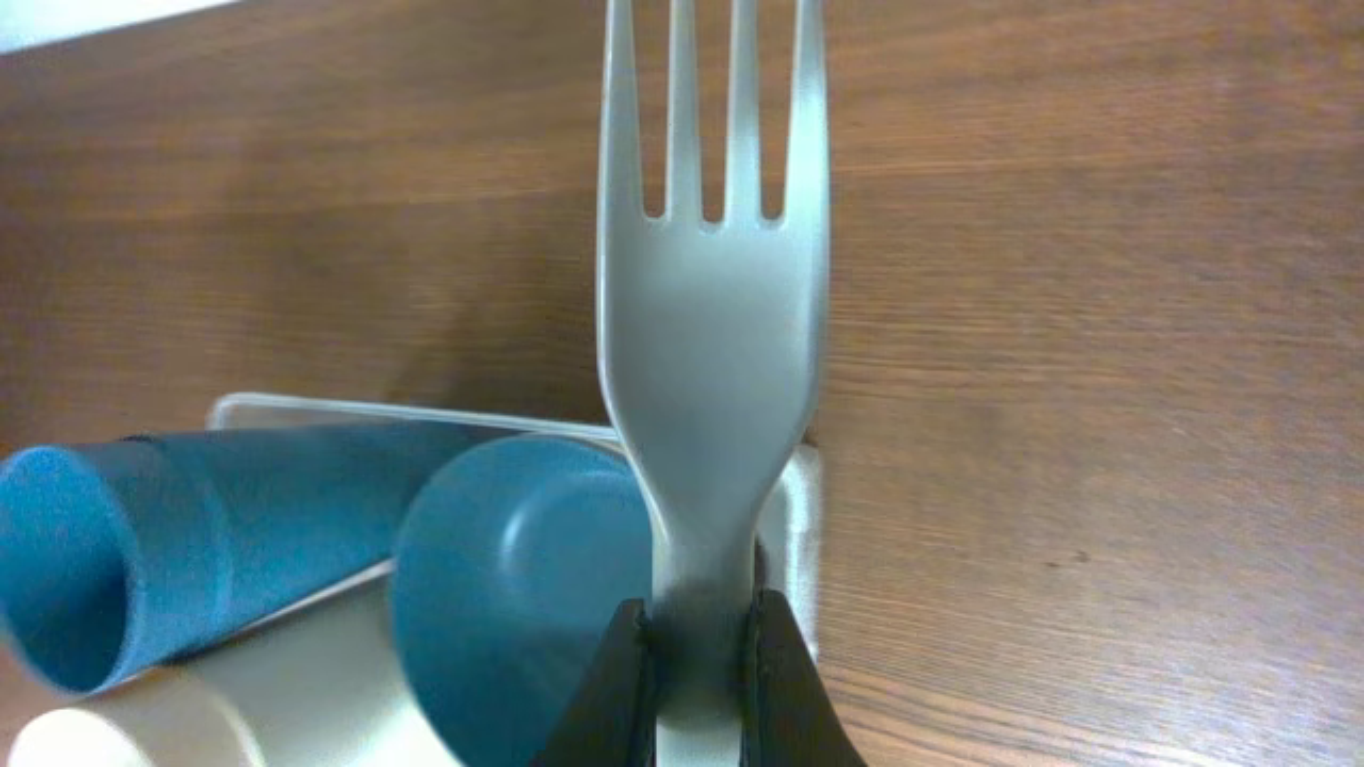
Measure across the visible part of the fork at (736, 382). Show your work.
Actual size ≈ 2.8 cm
Edges: (602, 382), (817, 382)
Size in pixels = 817 - 602 = 215 px
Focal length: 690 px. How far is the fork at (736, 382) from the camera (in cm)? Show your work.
Depth = focal length × actual size / size in pixels = 690 × 2.8 / 215 = 9.0 cm
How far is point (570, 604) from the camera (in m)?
0.362
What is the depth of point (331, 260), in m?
0.461
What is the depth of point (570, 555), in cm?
36.2
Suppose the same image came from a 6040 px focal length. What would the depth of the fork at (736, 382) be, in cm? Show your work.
Depth = focal length × actual size / size in pixels = 6040 × 2.8 / 215 = 78.7 cm
